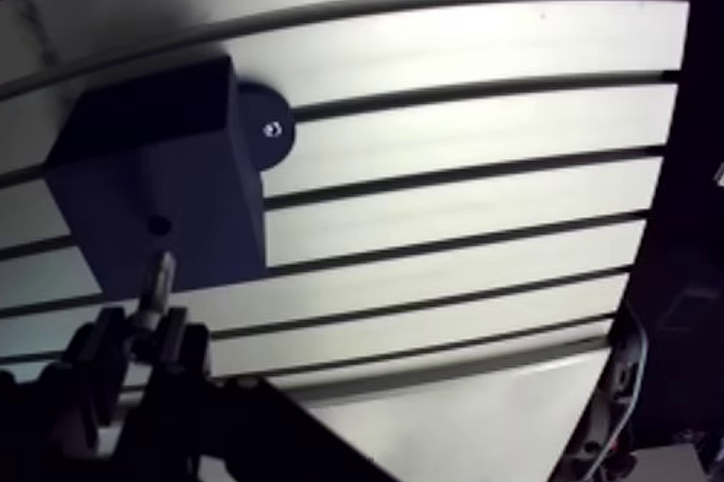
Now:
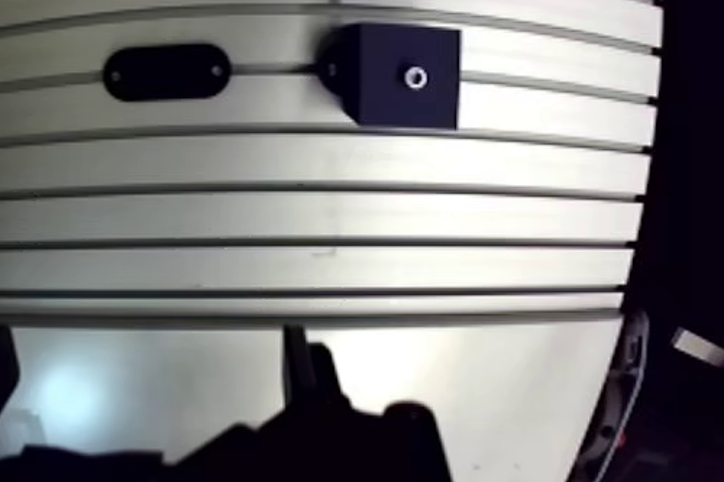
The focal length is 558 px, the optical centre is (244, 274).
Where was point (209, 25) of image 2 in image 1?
out of view
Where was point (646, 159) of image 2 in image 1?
[655, 162]
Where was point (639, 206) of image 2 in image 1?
[641, 224]
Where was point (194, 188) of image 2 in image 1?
[1, 311]
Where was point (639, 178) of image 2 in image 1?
[643, 191]
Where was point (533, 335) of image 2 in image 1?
[481, 386]
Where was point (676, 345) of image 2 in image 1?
[720, 181]
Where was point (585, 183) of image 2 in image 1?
[550, 214]
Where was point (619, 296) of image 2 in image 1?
[606, 323]
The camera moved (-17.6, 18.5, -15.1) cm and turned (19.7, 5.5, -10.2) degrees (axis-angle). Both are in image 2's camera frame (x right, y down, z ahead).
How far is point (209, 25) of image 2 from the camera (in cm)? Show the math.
Match in image 1: out of view, so can't triangulate
Depth: about 41.4 cm
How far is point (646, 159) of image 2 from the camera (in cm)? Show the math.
Match in image 1: (655, 162)
Lens distortion: too large to triangulate
Depth: about 43.6 cm
